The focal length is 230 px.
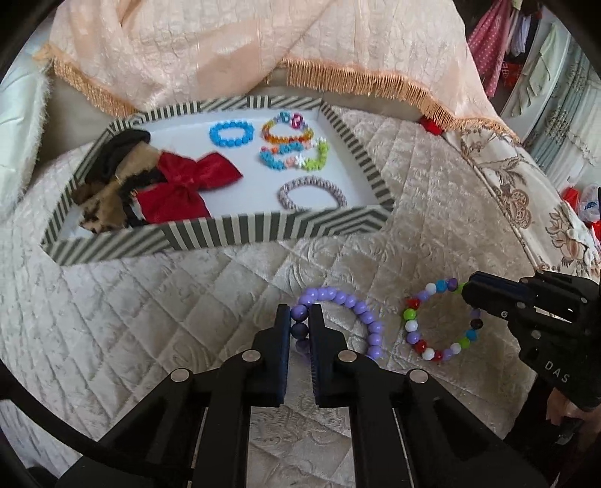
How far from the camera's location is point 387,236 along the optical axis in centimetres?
20.8

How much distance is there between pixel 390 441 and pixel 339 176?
0.238 metres

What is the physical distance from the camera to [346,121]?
1.098 ft

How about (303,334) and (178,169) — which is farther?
(178,169)

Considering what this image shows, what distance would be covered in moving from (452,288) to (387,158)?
0.200 meters

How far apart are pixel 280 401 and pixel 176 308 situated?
113 mm

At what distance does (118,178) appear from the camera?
160 mm

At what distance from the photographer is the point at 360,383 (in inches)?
2.55

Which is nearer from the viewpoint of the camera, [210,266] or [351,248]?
[210,266]

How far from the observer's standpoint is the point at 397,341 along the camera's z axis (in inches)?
5.97

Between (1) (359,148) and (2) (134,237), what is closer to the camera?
(2) (134,237)

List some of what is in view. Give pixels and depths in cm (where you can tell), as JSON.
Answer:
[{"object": "red satin bow", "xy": [187, 184], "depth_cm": 17.3}, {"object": "lilac bracelet", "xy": [350, 303]}, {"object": "blue beaded ring", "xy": [231, 132]}, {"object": "quilted cream bedspread", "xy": [158, 300], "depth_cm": 14.5}, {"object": "shallow box", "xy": [209, 233], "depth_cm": 15.6}, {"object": "golden fringe", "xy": [307, 75], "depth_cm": 30.1}]

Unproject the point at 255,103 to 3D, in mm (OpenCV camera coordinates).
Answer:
(-65, -212, 274)

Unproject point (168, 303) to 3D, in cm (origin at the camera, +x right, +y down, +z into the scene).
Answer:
(-9.6, 3.8, 14.5)

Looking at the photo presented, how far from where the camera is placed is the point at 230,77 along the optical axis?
0.883ft

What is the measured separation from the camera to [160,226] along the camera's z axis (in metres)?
0.135

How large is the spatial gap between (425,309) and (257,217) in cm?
15.2

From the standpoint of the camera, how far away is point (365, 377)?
0.221 feet
